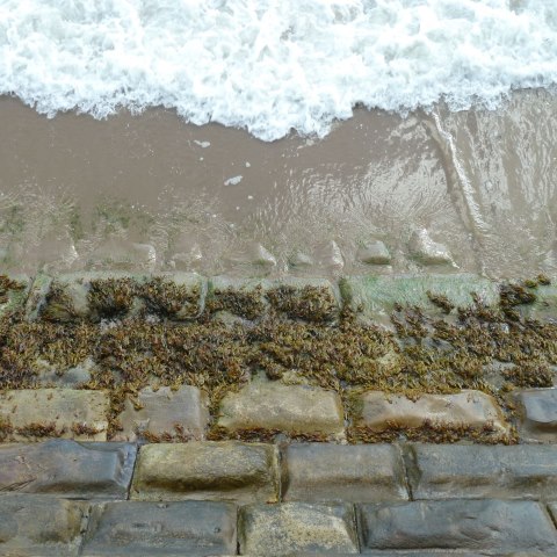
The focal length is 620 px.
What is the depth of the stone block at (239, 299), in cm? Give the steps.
Edge pixels: (204, 301), (266, 301)
Physical size ≈ 33.3 cm
Size in the image = 266 - 204 = 62 px
Distance = focal length × physical size / size in the image = 620 × 33.3 / 62 = 333.0 cm
